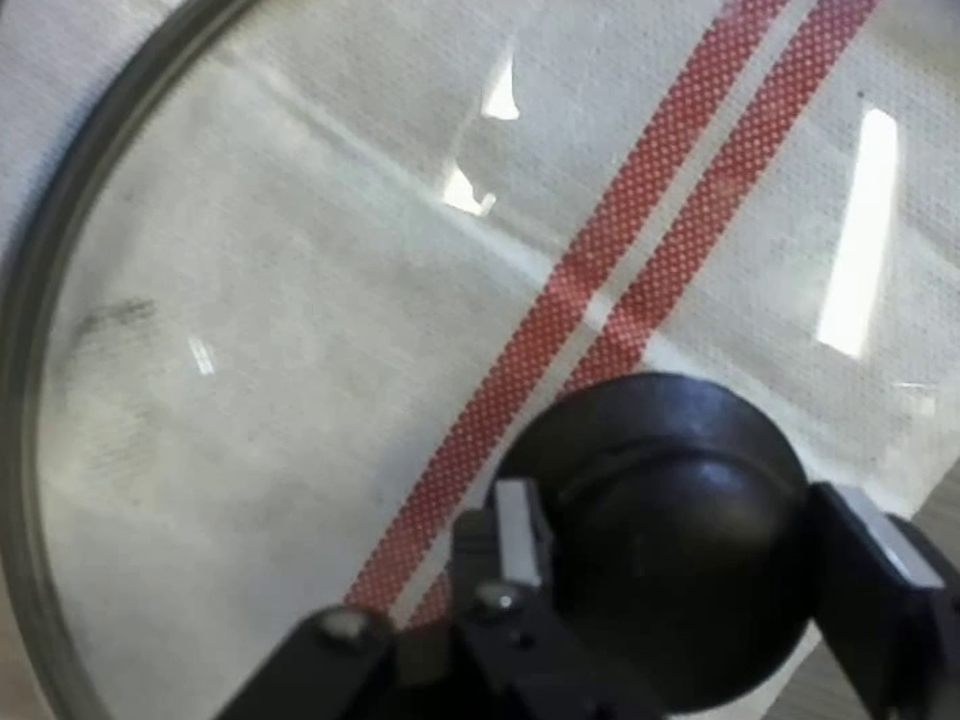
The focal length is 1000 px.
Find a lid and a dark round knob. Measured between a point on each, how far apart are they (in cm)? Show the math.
Lid: pixel (269, 341), depth ≈ 20.0 cm
Dark round knob: pixel (686, 613), depth ≈ 15.6 cm
Difference across the image ≈ 8.8 cm
Depth difference = 20.0 − 15.6 = 4.4 cm
Straight-line distance = √(difference across the image² + depth difference²) = √(8.8² + 4.4²) = 9.8 cm
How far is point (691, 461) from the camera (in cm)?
15.5
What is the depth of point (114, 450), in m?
0.203
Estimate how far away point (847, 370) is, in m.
0.206
